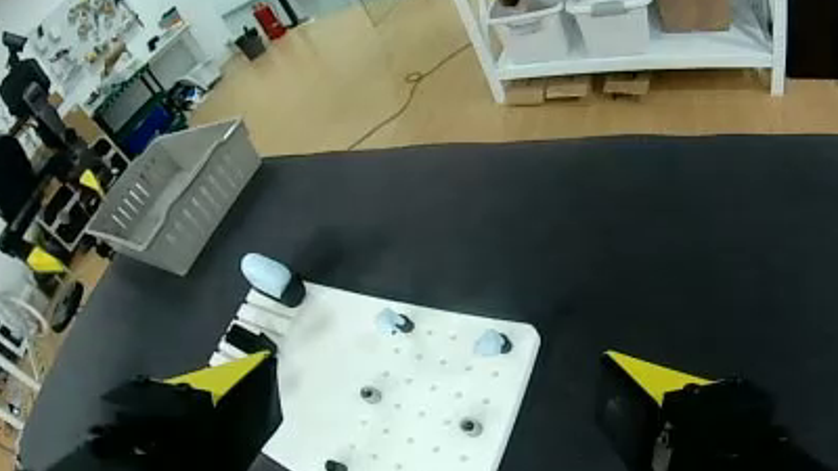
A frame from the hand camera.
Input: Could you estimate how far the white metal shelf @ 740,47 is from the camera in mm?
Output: 1268
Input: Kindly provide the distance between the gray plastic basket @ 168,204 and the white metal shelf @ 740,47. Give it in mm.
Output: 1736
